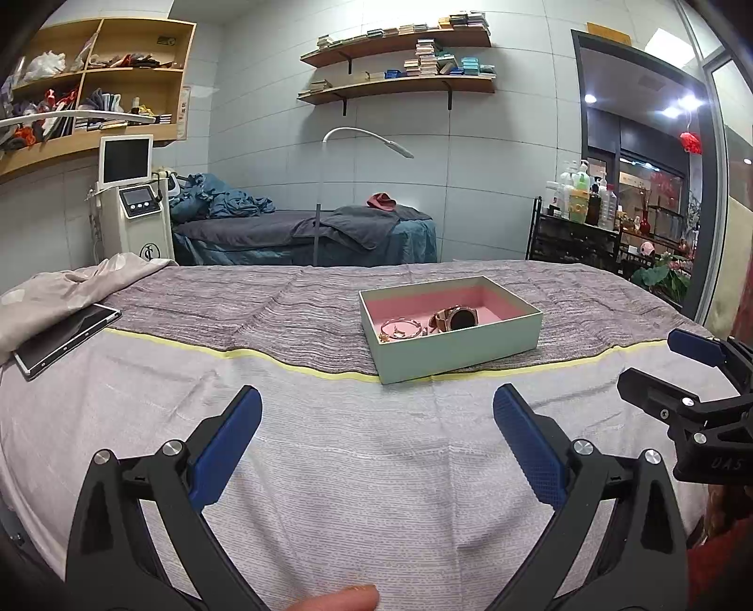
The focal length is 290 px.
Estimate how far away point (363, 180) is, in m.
1.671
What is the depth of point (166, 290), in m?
0.481
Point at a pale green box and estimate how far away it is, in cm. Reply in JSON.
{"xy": [419, 357], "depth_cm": 28.1}
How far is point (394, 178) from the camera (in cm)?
158.4
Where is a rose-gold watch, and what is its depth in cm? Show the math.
Pixel: (459, 317)
Endpoints: (428, 322), (477, 314)
Size in pixels = sqrt((477 - 428)^2 + (322 - 314)^2) = 50 px
Physical size: about 6.6 cm
Distance = focal length * physical size / size in pixels = 290 * 6.6 / 50 = 38.3 cm
